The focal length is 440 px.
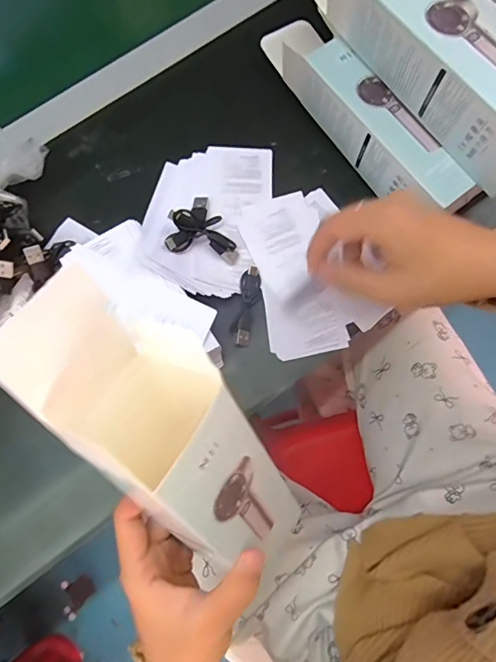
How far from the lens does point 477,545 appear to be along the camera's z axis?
361 millimetres

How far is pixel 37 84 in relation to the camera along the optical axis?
19.02 inches

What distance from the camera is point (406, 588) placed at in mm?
370

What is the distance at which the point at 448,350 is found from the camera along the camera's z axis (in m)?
0.50

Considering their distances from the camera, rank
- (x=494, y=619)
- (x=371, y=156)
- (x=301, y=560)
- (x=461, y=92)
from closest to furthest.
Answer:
1. (x=494, y=619)
2. (x=461, y=92)
3. (x=371, y=156)
4. (x=301, y=560)

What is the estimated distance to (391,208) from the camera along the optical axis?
0.874 ft

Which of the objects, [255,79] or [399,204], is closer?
[399,204]

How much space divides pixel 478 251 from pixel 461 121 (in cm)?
9.8

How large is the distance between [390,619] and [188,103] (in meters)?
0.48

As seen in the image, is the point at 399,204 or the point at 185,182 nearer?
the point at 399,204

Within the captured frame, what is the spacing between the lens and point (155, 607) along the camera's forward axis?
257 millimetres

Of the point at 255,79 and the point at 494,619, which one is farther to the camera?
the point at 255,79

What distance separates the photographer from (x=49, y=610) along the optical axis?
96.0 cm

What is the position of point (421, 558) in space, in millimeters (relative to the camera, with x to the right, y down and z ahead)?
(147, 192, 374)

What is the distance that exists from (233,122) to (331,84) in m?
0.11

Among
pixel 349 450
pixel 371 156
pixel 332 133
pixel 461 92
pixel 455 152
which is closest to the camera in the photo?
pixel 461 92

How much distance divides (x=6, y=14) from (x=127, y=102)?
18.0 centimetres

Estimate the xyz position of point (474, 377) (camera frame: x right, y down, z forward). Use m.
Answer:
(0.256, 0.053, 0.499)

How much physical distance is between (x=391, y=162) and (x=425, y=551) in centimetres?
32.0

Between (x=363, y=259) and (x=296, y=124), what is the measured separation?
18.8cm

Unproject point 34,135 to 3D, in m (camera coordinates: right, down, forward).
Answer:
(-0.195, -0.179, 0.404)

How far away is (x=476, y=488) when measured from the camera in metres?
0.43

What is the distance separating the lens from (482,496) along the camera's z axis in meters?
0.42
